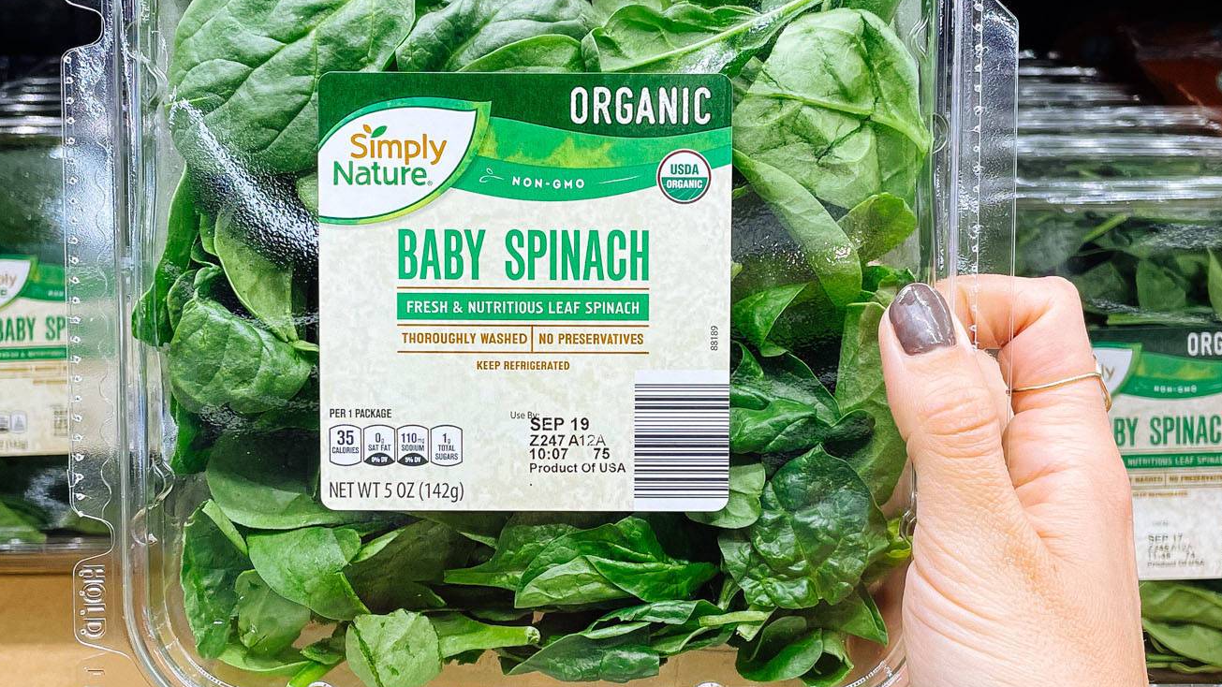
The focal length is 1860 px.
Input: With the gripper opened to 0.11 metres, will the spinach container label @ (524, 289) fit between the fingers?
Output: yes
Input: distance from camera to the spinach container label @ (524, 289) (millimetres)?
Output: approximately 385 millimetres
